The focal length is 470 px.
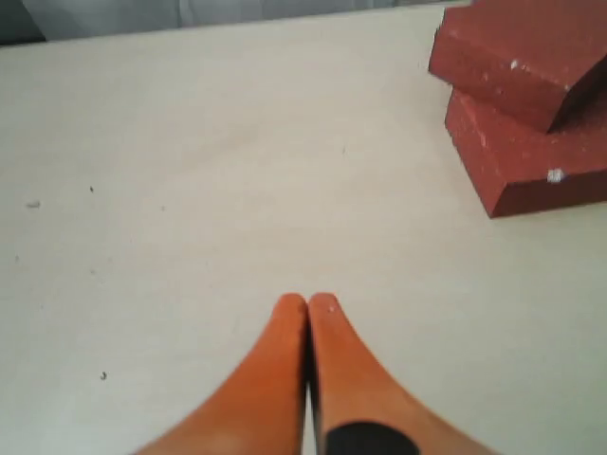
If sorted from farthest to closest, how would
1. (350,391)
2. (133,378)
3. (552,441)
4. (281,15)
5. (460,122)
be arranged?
1. (281,15)
2. (460,122)
3. (133,378)
4. (552,441)
5. (350,391)

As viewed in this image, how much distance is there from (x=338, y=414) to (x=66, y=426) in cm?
31.8

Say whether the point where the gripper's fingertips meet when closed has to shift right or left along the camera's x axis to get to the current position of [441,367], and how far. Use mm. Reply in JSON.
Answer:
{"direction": "right", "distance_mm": 95}

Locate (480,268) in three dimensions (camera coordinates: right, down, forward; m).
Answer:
(0.140, 0.049, 0.369)

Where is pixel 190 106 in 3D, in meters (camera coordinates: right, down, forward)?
(-0.120, -0.107, 0.499)

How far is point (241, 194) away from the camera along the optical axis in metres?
0.423

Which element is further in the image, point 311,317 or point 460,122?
point 460,122

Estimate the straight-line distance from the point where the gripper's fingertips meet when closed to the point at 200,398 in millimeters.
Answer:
235

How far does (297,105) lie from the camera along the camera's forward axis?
1.616 ft

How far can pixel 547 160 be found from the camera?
1.208 ft

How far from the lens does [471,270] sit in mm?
368

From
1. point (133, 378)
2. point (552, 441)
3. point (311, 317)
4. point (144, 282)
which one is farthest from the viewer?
point (144, 282)

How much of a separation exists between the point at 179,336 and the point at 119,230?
0.117 metres

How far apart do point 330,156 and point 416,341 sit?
0.625ft

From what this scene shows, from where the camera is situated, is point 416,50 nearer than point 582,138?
No

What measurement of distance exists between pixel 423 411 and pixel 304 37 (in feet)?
1.805

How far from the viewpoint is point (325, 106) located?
490 mm

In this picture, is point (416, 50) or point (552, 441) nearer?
point (552, 441)

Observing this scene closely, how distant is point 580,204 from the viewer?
0.397m

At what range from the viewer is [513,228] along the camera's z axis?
0.389 m

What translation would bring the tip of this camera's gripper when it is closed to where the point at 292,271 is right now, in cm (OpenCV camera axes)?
(-1.0, 2.0, 25.5)

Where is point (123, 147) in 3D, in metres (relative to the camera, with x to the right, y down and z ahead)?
(-0.178, -0.059, 0.467)

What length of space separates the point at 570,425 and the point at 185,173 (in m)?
0.358

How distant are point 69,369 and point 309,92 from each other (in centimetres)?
34.0

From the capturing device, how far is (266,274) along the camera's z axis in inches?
14.71

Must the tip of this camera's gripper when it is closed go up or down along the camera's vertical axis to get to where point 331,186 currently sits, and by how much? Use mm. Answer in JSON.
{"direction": "up", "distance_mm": 50}

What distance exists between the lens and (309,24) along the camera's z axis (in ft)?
1.911
